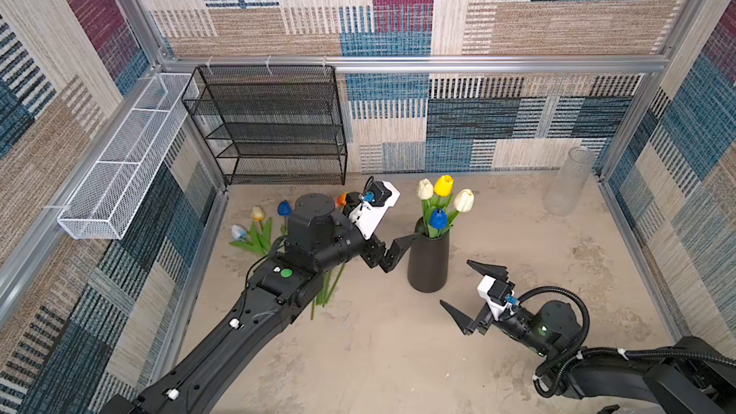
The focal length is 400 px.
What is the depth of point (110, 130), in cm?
77.8
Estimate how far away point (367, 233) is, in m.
0.646
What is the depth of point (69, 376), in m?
0.685
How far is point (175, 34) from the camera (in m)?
0.914
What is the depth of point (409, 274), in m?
0.993
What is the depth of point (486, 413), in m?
0.812
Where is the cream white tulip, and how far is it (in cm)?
(464, 201), 76.0 cm
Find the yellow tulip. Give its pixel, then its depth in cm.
(444, 185), 78.9 cm
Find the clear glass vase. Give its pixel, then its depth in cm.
(566, 187), 106.0 cm
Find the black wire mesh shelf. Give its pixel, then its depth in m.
(266, 124), 1.128 m
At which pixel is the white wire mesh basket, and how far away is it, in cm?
(101, 208), 70.5 cm
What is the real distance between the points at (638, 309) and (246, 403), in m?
0.910
